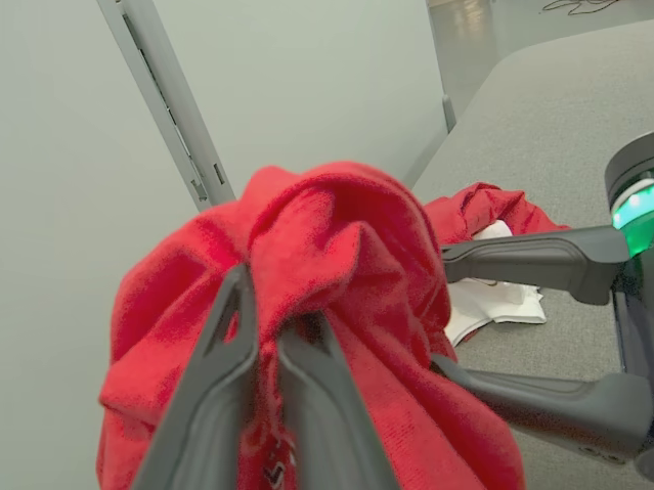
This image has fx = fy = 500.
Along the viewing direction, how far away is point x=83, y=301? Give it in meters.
Around 0.572 meters.
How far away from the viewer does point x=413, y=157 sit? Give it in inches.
Around 53.8 inches.
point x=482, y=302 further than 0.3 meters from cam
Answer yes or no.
Yes.
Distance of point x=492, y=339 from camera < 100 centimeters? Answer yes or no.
Yes.
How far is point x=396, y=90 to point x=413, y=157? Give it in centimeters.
Around 18.6 centimeters.
